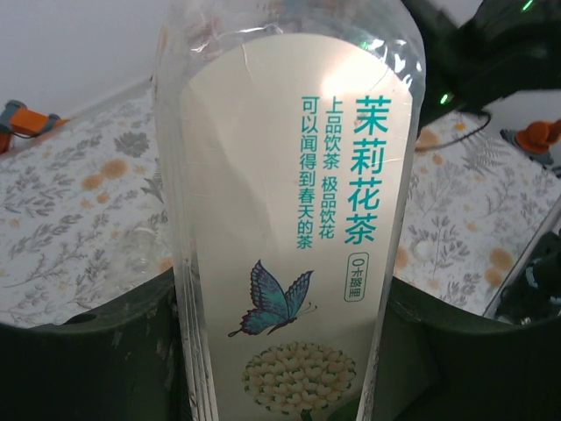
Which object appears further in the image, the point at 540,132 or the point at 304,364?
the point at 540,132

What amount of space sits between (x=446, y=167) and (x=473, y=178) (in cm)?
5.4

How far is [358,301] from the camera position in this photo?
0.084 meters

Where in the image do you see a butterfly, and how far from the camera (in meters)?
[277, 303], 0.081 meters

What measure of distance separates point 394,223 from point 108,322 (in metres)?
0.065

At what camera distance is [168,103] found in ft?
0.228

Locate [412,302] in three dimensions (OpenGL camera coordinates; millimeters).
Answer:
(35, -23, -88)

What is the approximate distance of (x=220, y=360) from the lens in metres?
0.088

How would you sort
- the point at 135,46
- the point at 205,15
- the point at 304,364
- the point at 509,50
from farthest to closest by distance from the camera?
the point at 135,46
the point at 509,50
the point at 304,364
the point at 205,15

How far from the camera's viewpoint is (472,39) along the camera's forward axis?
0.901 feet

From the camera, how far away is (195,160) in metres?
0.069

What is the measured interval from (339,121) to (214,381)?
0.242 feet

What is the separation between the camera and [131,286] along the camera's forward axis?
1.575ft

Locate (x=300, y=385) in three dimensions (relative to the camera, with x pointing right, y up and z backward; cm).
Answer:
(0.6, -4.6, -9.0)

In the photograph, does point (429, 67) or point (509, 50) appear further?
point (429, 67)

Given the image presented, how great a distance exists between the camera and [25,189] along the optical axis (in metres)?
0.540

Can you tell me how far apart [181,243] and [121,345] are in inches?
0.97

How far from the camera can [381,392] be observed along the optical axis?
9.4cm
